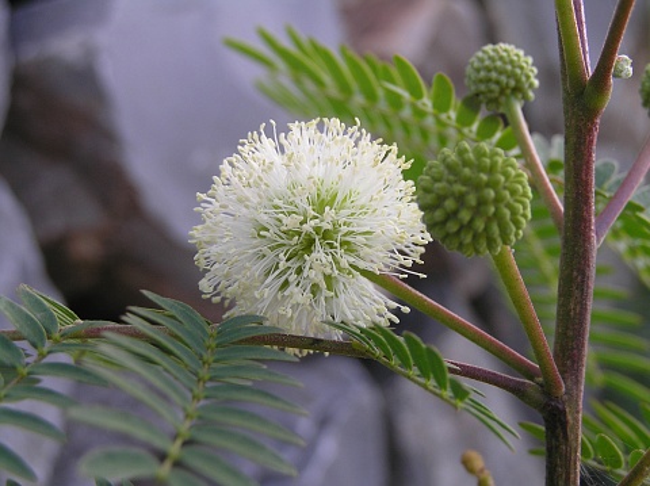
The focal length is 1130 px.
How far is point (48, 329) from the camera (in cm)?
10.0
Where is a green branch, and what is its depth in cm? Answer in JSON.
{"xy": [455, 324], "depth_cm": 10.1}
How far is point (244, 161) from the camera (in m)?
0.12
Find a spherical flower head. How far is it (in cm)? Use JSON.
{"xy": [308, 228], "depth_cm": 11.1}
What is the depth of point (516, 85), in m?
0.13
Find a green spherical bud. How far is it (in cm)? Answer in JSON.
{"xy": [474, 199], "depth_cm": 9.9}
